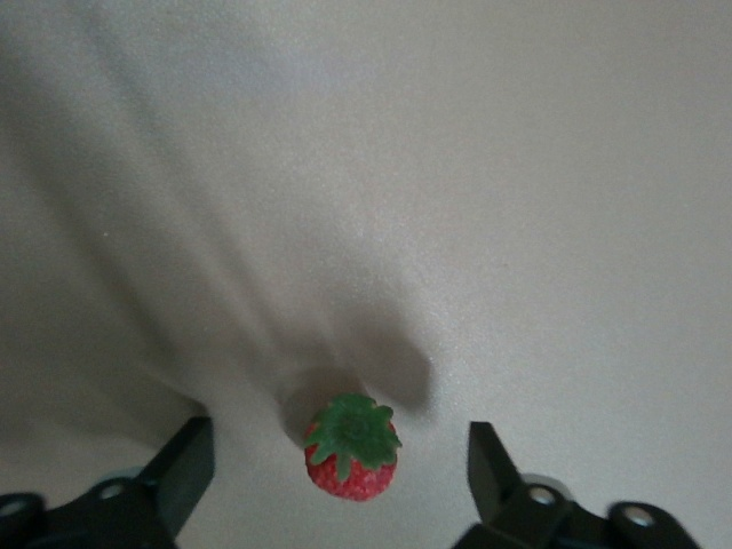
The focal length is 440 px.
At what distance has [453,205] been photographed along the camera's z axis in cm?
15.0

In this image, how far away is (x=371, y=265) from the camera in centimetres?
14.7

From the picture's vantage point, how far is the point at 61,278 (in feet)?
0.414

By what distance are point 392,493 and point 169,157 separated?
0.140 meters

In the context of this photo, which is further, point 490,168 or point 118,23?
point 490,168

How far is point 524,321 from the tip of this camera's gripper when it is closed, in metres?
0.083

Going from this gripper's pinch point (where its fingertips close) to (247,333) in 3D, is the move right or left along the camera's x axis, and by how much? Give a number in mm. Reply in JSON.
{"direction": "left", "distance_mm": 29}

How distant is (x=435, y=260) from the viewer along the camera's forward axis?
0.152m

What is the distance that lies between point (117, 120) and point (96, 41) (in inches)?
0.79

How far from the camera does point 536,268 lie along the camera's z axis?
0.162 meters

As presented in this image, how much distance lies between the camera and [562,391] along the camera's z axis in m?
0.176

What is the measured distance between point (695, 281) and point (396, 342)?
0.426 feet

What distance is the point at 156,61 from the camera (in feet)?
0.397

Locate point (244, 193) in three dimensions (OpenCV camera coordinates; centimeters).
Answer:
(-3.8, -2.6, 13.3)

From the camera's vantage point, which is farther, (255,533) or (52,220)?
(255,533)

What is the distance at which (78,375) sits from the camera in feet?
0.434

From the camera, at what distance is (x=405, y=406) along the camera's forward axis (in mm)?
161

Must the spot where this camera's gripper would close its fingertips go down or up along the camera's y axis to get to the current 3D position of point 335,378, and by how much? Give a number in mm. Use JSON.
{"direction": "up", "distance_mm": 28}

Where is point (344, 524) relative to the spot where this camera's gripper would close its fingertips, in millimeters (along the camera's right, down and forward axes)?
(1, 30, 1)

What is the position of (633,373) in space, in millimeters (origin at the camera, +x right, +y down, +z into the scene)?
(110, 39, 183)

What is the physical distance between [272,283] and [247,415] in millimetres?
46

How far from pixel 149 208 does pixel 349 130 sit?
0.209 ft

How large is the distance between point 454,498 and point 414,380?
0.055 metres

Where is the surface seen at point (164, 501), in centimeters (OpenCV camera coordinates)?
(-5.4, 5.9, 11.6)

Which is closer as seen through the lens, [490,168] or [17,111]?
[17,111]
